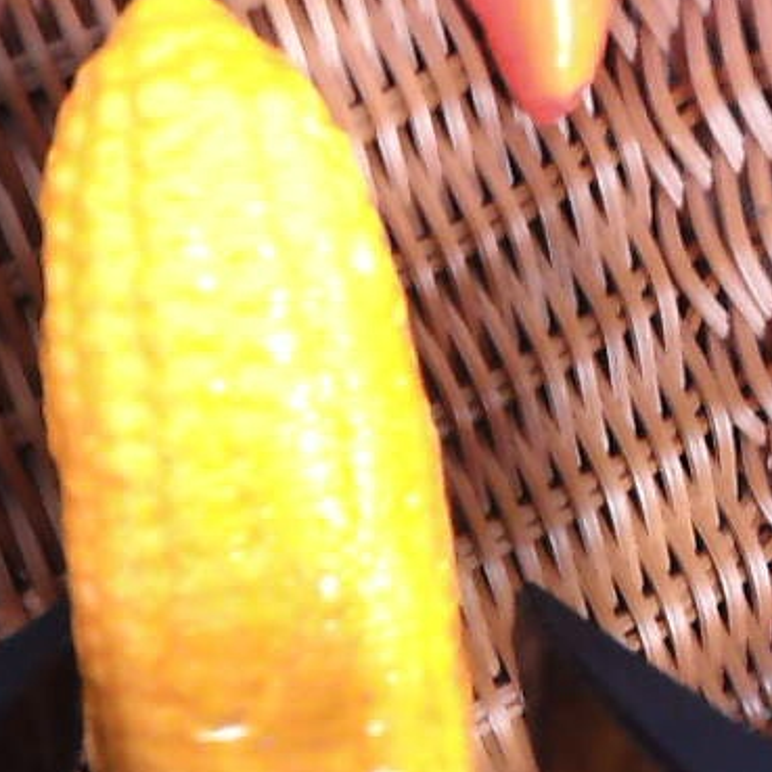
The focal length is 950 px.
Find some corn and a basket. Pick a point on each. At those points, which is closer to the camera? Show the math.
Corn: pixel (237, 415), depth ≈ 9.7 cm
Basket: pixel (689, 289), depth ≈ 14.6 cm
Depths: 9.7 < 14.6
Closer: corn
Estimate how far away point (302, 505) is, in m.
0.10
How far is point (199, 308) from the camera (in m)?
0.10
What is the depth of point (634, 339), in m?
0.15
